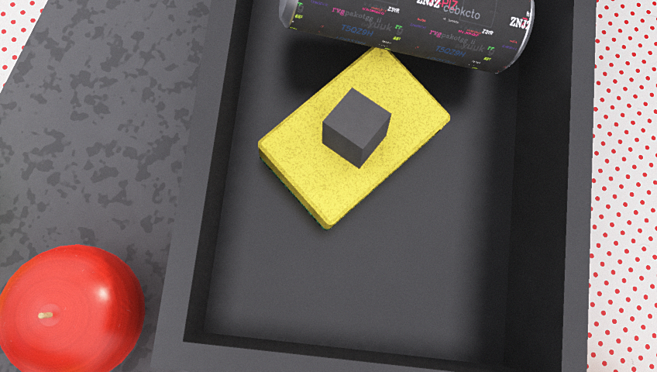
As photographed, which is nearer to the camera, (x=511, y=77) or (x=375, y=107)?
(x=375, y=107)

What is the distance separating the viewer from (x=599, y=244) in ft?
1.197

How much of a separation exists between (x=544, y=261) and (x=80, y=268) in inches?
9.19

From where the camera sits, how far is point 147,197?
13.65 inches

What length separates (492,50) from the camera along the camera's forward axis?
320 millimetres

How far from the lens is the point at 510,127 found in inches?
14.59

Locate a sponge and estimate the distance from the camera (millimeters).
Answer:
(328, 170), 324 millimeters

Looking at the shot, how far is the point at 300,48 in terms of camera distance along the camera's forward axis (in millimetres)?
369

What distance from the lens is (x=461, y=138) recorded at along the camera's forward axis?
0.367 meters

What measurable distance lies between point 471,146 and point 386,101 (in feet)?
0.226

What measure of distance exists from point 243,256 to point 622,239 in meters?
0.236

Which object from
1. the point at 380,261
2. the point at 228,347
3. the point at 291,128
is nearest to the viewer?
the point at 228,347

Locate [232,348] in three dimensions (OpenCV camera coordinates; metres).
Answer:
(-0.043, 0.073, 0.263)

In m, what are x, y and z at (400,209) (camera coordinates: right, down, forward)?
(0.044, 0.014, 0.355)

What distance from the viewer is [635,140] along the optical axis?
380 mm

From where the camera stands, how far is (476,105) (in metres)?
0.372

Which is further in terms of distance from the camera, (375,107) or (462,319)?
(462,319)

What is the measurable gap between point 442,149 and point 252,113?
0.119 metres
